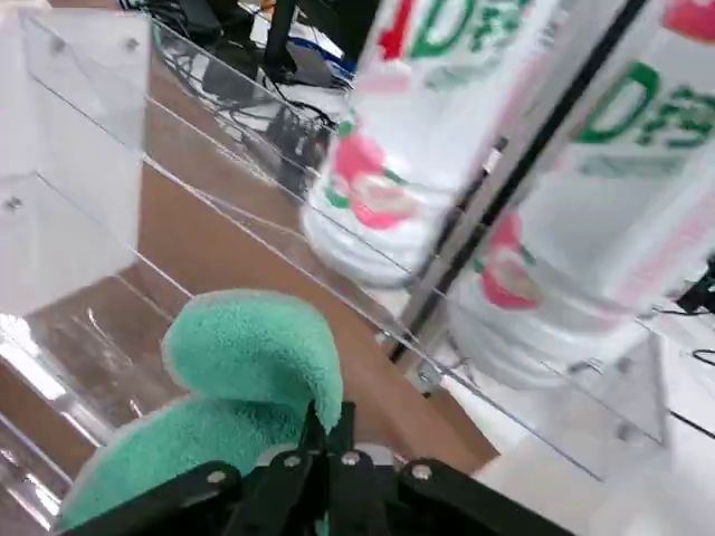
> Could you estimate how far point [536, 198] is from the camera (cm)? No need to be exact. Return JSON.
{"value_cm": 16}
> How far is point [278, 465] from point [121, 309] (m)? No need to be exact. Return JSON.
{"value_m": 0.31}
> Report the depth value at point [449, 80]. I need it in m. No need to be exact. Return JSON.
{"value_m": 0.14}
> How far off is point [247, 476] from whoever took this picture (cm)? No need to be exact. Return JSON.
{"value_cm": 11}
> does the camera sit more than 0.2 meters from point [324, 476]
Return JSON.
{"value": false}
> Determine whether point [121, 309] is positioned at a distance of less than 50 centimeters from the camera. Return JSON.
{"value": true}
